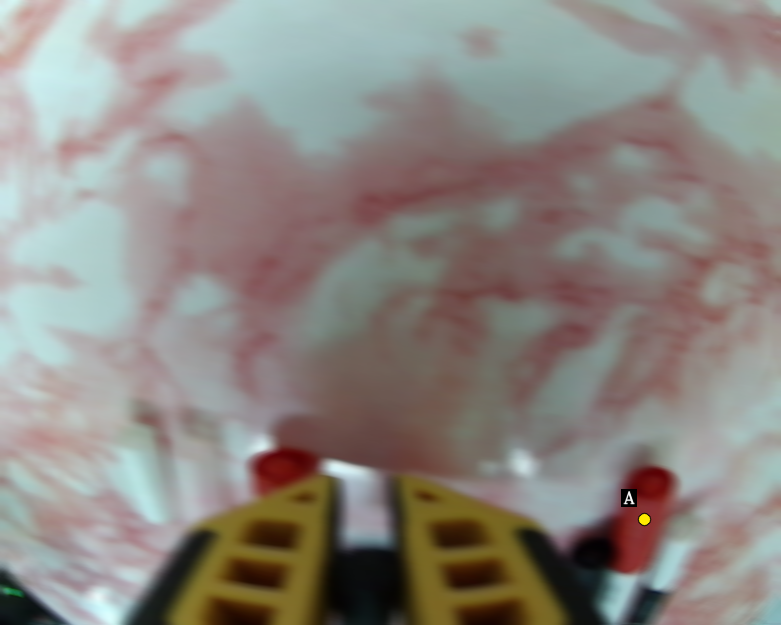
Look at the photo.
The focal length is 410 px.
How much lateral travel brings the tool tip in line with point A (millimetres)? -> right: 78
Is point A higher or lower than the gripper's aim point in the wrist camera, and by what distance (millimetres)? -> down: 10
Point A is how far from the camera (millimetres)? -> 80
